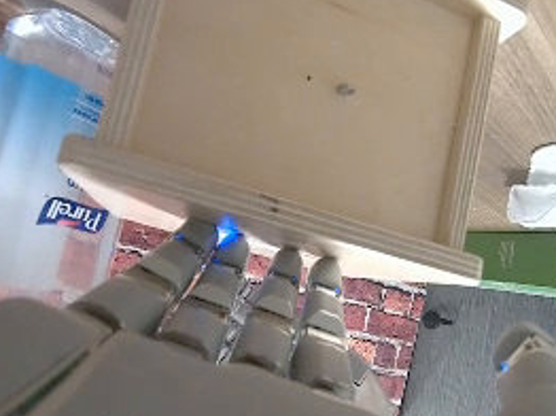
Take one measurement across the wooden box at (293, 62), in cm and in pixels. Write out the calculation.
True size ≈ 12.2 cm
Edges: (127, 20), (485, 111)
Size in pixels = sqrt((485 - 127)^2 + (111 - 20)^2) = 369 px
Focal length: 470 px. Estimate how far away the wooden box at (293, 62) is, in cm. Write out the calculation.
Depth = focal length * true size / size in pixels = 470 * 12.2 / 369 = 15.5 cm
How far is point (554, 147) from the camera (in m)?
0.312
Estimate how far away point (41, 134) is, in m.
0.280
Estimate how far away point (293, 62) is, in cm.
15.4
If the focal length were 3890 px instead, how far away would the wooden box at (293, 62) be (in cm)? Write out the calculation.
Depth = focal length * true size / size in pixels = 3890 * 12.2 / 369 = 128.6 cm
